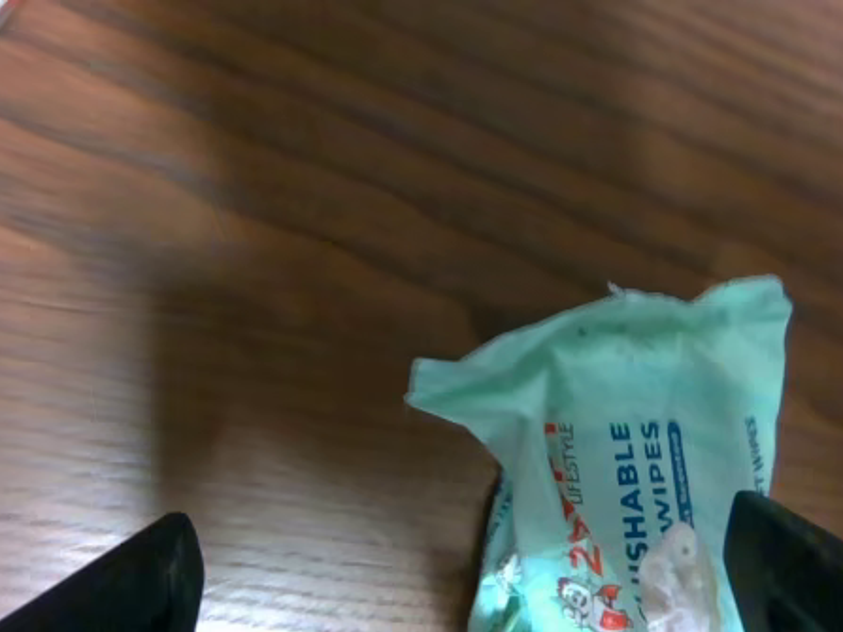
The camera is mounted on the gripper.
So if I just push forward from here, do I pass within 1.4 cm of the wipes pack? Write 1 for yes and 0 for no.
0

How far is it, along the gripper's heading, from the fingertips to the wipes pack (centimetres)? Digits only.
3.2

